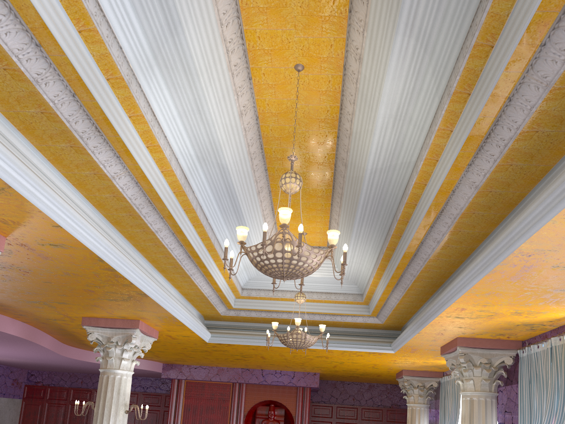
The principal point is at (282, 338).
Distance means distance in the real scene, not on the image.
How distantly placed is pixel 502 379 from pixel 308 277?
4047 mm

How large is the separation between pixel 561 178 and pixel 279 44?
265 cm

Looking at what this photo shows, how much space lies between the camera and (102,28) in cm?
318

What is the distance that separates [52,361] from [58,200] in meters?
10.9

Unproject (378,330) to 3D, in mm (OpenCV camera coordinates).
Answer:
(2114, -180, 10435)

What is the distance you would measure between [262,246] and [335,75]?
6.57 ft

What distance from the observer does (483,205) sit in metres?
4.50

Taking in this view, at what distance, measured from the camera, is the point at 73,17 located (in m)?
3.02

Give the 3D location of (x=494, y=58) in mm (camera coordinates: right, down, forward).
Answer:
(1364, -1802, 3039)

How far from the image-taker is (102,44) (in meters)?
3.25

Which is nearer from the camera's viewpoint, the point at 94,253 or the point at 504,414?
the point at 94,253

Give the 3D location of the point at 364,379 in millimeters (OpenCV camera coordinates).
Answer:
(2743, 1353, 15816)

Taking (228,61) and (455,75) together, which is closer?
(455,75)

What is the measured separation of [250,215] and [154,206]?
1908 mm

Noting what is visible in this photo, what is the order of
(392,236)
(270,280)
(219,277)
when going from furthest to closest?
(270,280), (219,277), (392,236)

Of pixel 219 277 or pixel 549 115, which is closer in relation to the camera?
pixel 549 115

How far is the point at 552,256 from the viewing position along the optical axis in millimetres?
4180

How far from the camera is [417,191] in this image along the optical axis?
4.92 m

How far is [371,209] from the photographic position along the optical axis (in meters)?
6.15

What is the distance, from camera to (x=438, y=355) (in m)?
9.95

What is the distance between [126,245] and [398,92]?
150 inches

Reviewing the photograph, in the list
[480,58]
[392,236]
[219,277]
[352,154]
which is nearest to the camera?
[480,58]

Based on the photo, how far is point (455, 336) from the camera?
787 cm
